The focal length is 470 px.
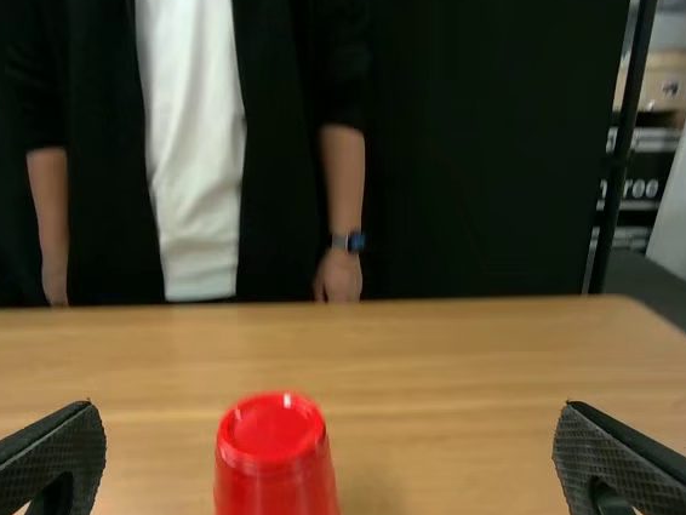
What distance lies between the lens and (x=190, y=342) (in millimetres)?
573

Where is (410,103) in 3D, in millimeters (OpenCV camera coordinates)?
(113, -260, 797)

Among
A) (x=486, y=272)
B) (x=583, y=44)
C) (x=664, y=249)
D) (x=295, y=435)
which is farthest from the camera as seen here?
(x=664, y=249)

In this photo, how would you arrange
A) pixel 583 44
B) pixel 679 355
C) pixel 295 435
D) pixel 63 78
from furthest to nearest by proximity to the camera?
pixel 583 44 → pixel 63 78 → pixel 679 355 → pixel 295 435

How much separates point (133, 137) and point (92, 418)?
0.63m

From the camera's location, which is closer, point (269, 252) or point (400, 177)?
point (269, 252)

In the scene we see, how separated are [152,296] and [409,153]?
1.603 feet

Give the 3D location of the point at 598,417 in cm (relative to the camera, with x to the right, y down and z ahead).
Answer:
(4.4, 2.8, 8.3)

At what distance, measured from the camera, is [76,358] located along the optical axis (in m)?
0.54

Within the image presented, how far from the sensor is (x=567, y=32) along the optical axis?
2.579 feet

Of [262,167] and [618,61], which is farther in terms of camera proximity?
[618,61]

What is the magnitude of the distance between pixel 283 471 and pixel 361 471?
0.518 feet

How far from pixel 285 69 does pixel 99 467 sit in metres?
0.62

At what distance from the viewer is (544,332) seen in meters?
0.60

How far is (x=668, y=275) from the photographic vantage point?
176.9 centimetres

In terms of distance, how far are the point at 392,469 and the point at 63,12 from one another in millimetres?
681

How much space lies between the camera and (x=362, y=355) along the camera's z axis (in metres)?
0.55

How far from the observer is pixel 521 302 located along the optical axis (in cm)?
67.5

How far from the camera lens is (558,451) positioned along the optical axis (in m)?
0.10

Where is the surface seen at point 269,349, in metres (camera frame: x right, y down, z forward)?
(-0.087, 0.110, 0.558)

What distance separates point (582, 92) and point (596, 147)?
10.7 cm

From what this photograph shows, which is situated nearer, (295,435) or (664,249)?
(295,435)

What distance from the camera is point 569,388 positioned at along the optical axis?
0.49m
